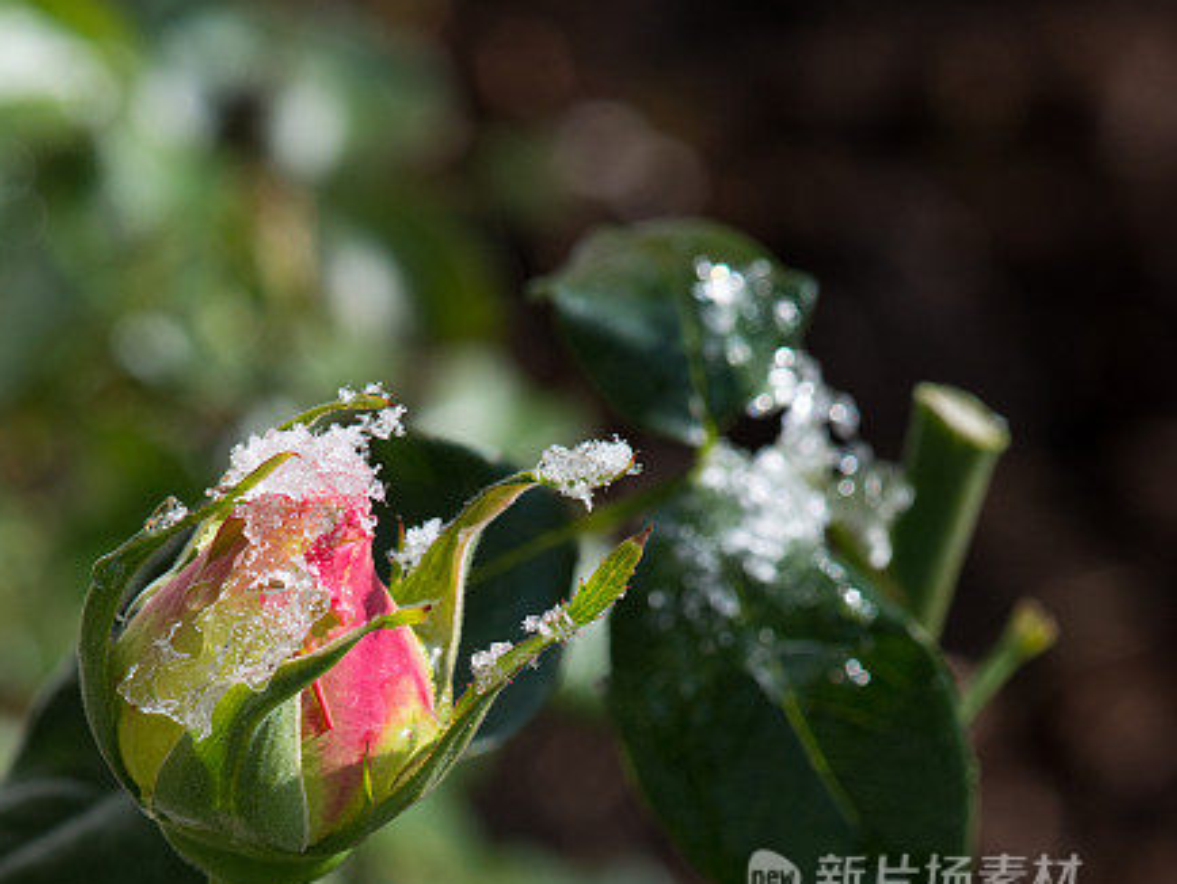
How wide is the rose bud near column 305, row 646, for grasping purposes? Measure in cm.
1.9 cm.
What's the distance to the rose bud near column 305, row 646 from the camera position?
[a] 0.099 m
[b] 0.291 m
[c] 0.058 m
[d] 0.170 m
d
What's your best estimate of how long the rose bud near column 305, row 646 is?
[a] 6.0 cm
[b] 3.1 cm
b
